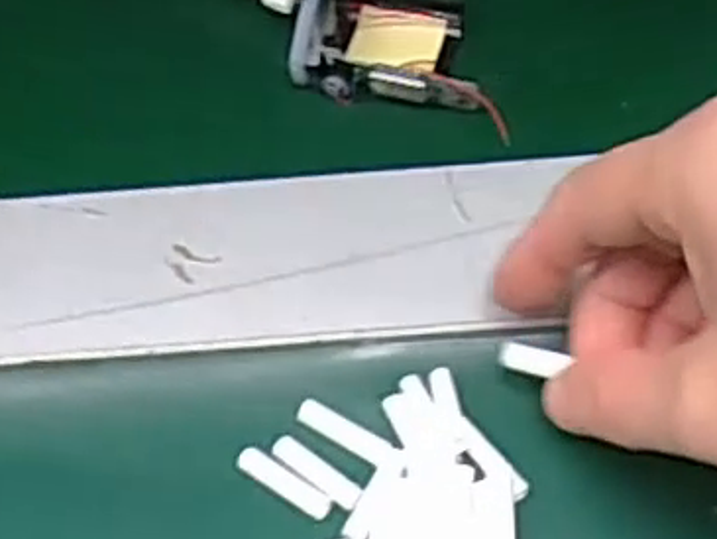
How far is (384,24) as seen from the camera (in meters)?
0.349

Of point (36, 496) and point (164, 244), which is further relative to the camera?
point (164, 244)

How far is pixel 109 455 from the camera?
0.270 m

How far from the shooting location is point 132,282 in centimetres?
29.6

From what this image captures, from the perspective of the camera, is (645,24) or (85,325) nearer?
(85,325)

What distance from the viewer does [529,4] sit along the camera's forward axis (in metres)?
0.701

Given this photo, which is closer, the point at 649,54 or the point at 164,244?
the point at 164,244

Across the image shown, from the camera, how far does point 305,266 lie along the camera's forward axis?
29.8 cm

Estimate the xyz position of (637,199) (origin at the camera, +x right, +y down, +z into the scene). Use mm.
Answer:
(51, -13, 222)

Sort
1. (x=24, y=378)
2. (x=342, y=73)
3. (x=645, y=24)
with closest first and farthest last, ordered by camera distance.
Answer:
(x=24, y=378) < (x=342, y=73) < (x=645, y=24)

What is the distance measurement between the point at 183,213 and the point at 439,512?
0.105 meters

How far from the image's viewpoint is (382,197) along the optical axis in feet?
1.009

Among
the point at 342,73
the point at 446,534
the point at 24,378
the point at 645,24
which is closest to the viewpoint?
the point at 446,534

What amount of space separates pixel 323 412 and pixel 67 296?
73mm

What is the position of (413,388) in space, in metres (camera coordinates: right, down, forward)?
(0.013, 0.027, 0.272)

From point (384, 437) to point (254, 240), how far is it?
0.066m

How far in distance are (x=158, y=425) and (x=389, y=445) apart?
54mm

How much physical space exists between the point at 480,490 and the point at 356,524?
0.091 feet

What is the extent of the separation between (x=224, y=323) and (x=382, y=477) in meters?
0.057

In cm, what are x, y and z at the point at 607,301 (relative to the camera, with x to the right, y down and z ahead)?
(5.4, 0.7, 26.0)

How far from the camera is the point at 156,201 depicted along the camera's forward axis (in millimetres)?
311

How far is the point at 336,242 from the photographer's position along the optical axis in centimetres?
30.1

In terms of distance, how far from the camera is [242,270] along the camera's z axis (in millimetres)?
298
